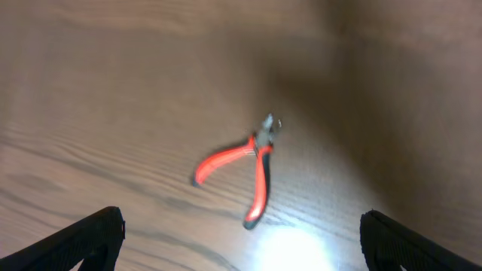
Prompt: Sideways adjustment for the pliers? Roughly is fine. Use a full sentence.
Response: The lateral move that lines the hand up with the pliers is 15 mm to the right.

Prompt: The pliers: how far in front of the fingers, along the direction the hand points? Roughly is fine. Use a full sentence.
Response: The forward offset of the pliers from the gripper's fingertips along the approach axis is 144 mm.

